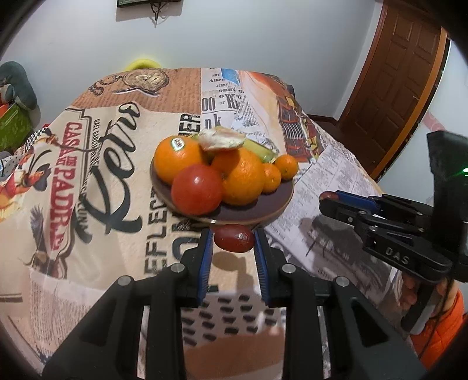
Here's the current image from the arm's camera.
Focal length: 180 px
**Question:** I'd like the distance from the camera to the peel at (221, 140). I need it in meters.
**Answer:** around 0.148 m

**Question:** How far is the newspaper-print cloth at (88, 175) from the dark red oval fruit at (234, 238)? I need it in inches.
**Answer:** around 8.1 in

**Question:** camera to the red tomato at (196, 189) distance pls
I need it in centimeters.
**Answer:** around 15.1 cm

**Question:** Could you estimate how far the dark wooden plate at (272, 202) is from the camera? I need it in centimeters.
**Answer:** around 21.4 cm

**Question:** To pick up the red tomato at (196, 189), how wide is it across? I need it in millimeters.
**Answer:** around 47 mm

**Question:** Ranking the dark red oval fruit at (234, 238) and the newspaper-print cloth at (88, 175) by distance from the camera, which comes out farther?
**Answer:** the newspaper-print cloth

